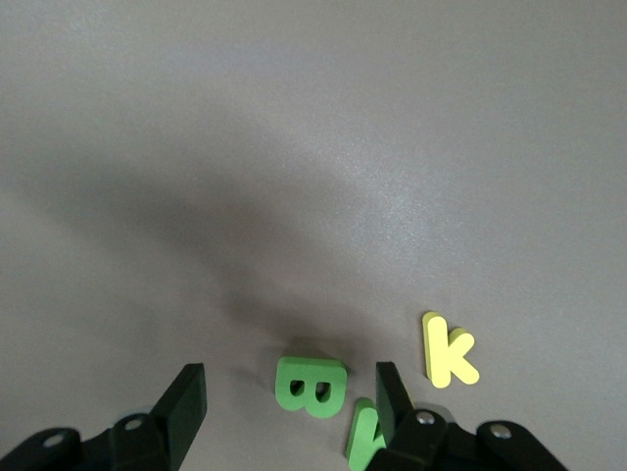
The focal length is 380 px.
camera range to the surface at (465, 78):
16 centimetres
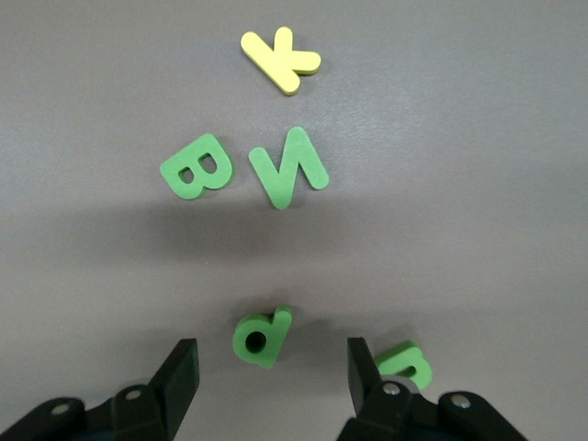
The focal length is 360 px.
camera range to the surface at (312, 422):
19 centimetres
